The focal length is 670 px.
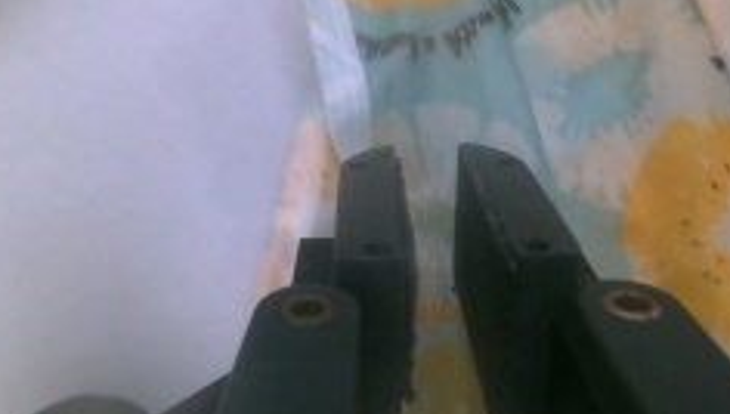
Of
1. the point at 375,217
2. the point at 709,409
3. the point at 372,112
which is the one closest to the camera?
the point at 709,409

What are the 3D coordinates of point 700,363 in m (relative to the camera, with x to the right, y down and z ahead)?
(0.030, 0.014, 0.061)

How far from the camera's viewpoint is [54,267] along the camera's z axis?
0.338 ft

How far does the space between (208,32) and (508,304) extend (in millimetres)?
95

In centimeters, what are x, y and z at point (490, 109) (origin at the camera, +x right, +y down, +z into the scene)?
(2.2, -1.7, 11.5)

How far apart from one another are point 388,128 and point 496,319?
0.156 ft

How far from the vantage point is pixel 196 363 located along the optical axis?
0.098 m

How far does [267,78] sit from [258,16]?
20mm

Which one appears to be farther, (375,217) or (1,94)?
(1,94)

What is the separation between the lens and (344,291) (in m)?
0.080

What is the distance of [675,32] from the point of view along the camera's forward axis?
110mm

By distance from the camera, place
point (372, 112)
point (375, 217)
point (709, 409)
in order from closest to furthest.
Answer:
point (709, 409), point (375, 217), point (372, 112)

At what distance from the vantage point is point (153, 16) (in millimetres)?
145

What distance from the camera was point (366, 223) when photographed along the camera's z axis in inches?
3.37

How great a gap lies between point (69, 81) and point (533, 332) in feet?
0.342

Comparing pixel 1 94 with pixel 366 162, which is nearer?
pixel 366 162

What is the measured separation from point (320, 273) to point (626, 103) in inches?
2.25

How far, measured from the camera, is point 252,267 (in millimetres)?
108

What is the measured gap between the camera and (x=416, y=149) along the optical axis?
0.370 feet

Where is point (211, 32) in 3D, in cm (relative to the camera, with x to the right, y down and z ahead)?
(-3.3, -3.7, 14.2)

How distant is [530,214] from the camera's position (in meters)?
0.083

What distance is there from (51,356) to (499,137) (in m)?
0.075

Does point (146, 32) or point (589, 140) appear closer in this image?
point (589, 140)
